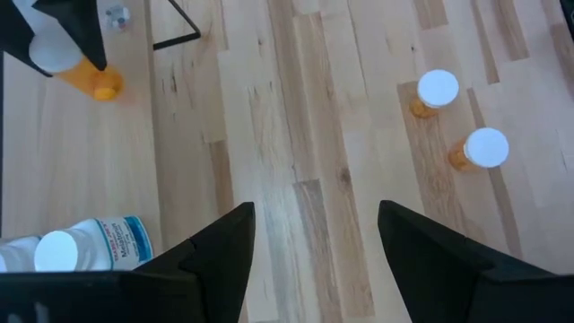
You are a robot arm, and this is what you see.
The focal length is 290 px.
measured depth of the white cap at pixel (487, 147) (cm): 32.2
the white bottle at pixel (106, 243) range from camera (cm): 23.5
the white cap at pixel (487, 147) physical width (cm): 4.7
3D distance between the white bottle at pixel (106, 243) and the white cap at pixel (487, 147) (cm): 39.0
